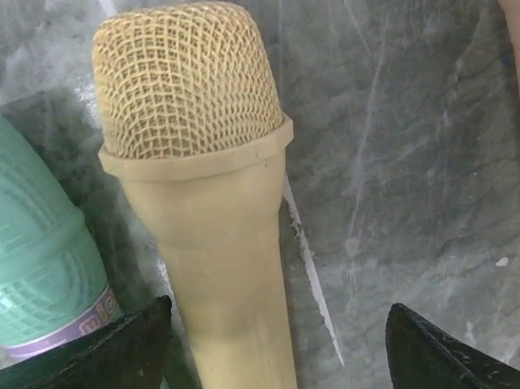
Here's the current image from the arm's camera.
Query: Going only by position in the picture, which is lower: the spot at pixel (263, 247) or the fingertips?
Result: In the picture, the fingertips appear lower than the spot at pixel (263, 247).
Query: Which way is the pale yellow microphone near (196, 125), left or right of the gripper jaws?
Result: I'm going with left.
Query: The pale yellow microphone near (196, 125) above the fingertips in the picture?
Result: Yes.
